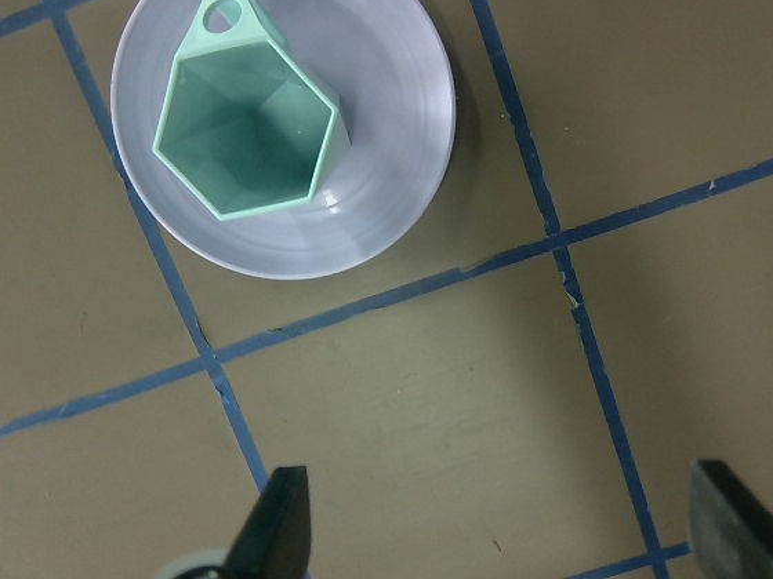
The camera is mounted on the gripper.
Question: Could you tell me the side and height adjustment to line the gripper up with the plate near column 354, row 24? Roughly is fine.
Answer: left by 3 in, then up by 7 in

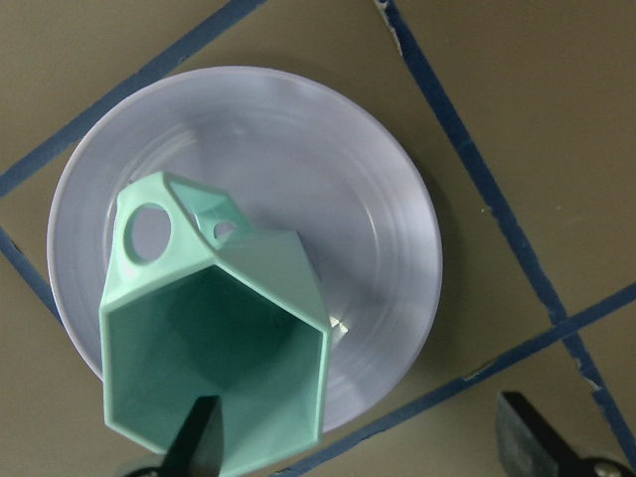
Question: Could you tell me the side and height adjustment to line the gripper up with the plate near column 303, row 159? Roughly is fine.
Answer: left by 1 in, then up by 4 in

